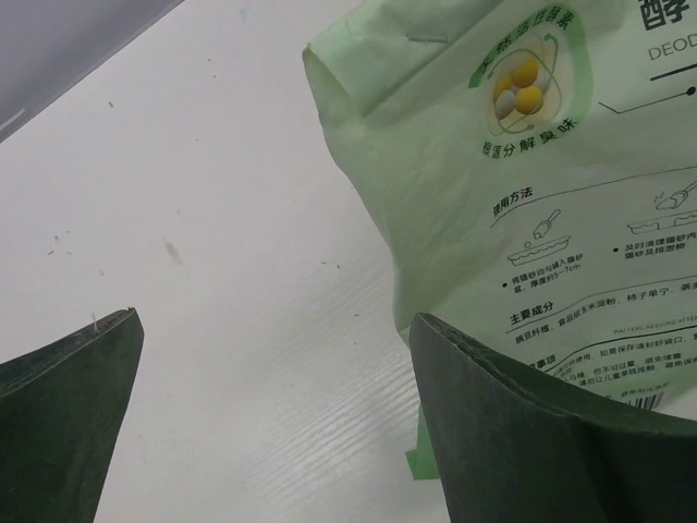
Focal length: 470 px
Which way, left or right, should a helper shove the scoop at x=671, y=202, as seen by the camera, so the gap between it and the gripper grows?
right

In a list sorted by increasing x-coordinate, would an object exactly at the image centre come before or after the bag at x=534, y=120?
before

